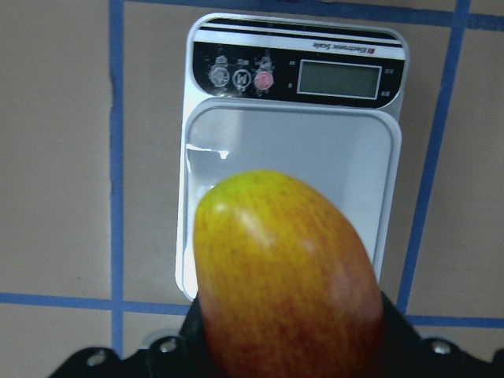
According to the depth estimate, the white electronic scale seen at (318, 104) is 244 millimeters from the camera.
